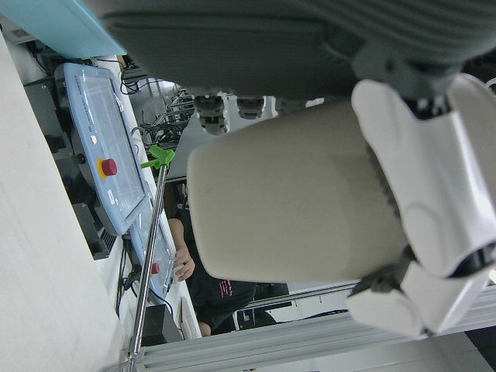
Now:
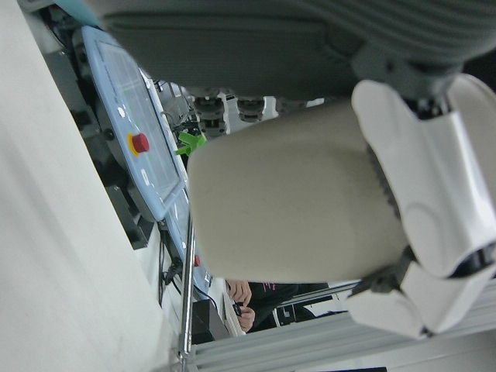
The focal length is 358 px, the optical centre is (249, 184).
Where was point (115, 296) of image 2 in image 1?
[74, 302]
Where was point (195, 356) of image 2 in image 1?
[144, 356]
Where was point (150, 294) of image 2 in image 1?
[107, 301]
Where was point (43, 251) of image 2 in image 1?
out of view
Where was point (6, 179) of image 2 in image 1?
out of view
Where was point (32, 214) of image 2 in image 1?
out of view
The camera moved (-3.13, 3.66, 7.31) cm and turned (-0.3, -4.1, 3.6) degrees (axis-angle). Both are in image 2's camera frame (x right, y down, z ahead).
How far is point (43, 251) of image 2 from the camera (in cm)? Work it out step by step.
Same point in image 1: out of view, so can't triangulate
Depth ≈ 30.0 cm
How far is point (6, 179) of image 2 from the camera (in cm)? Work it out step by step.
Same point in image 1: out of view, so can't triangulate
Depth ≈ 28.2 cm
